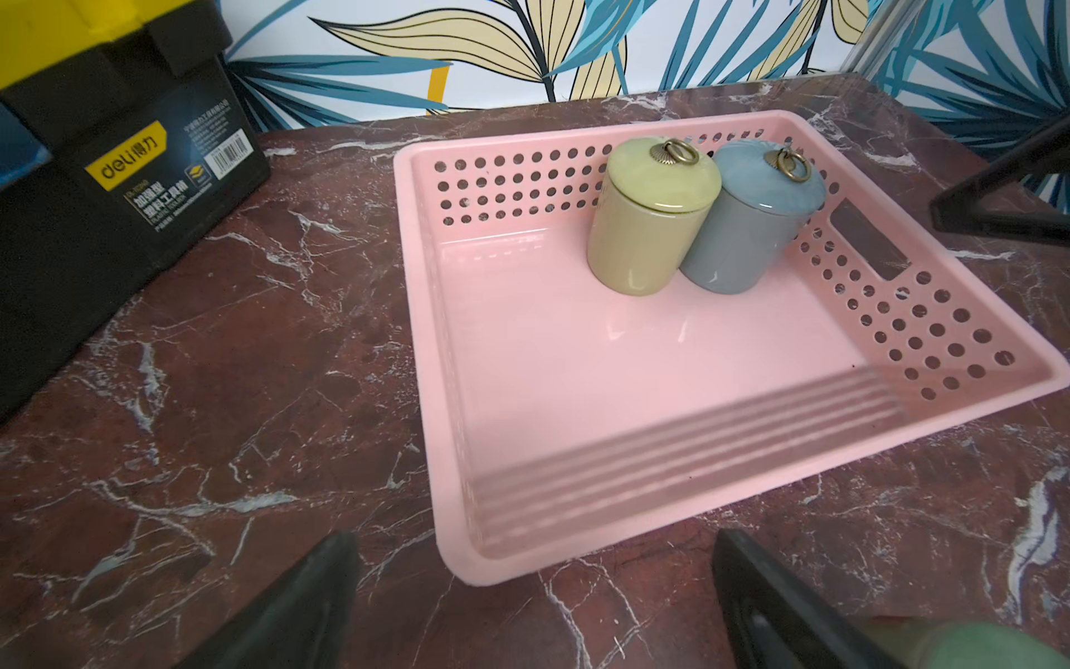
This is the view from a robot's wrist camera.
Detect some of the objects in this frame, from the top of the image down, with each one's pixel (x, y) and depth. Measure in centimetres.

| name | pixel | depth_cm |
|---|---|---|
| green object | [678, 188] | 24.3 |
| blue-gray ceramic jar | [769, 191] | 25.2 |
| yellow-green ceramic jar | [658, 193] | 24.2 |
| pink plastic basket | [565, 415] | 25.4 |

